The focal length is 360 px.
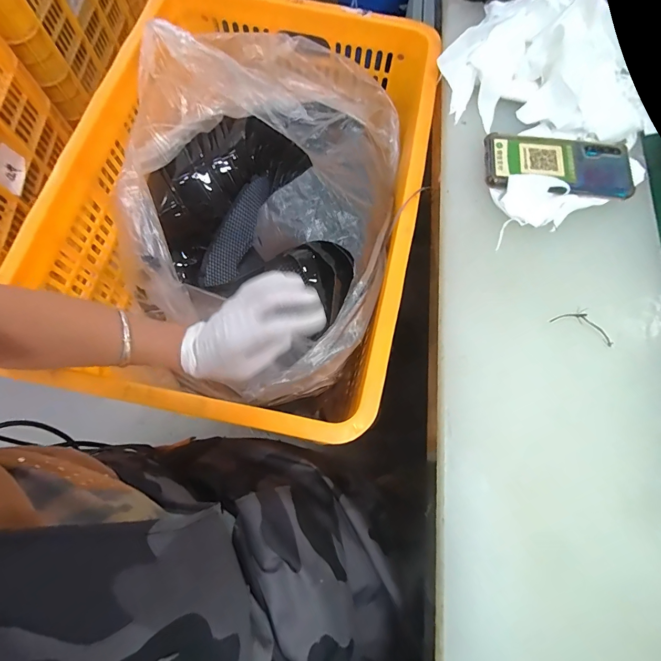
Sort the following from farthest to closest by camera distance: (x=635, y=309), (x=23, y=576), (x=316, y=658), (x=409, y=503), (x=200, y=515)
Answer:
(x=409, y=503) → (x=635, y=309) → (x=316, y=658) → (x=200, y=515) → (x=23, y=576)

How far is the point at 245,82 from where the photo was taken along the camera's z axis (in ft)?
1.64

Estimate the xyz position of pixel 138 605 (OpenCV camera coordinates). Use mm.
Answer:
(-90, 129, 168)

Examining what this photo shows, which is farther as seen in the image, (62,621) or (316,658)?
(316,658)

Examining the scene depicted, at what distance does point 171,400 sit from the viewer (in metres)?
0.35

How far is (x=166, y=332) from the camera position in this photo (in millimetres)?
392

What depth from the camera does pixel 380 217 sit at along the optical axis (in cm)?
45.2

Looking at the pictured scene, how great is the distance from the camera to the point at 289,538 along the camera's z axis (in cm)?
34.0

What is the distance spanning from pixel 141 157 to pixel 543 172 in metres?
0.51

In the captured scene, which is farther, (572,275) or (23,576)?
(572,275)

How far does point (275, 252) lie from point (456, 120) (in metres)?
0.28

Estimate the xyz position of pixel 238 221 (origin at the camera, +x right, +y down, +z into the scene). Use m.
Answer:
(-0.143, -0.170, 0.561)

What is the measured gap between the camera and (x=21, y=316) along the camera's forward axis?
30.4 cm

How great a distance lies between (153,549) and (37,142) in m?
0.85

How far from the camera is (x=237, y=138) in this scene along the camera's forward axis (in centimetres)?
54.5

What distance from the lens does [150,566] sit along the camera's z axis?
0.18 m

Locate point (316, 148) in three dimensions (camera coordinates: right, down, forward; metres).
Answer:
(-0.021, -0.259, 0.513)

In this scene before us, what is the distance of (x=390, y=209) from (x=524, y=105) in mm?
197

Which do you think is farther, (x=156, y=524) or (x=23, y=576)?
(x=156, y=524)

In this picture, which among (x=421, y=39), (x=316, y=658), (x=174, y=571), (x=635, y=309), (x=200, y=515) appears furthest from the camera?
(x=421, y=39)

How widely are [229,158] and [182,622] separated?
0.56m

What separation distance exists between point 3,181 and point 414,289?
0.73m

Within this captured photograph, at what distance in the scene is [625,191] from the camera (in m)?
0.40
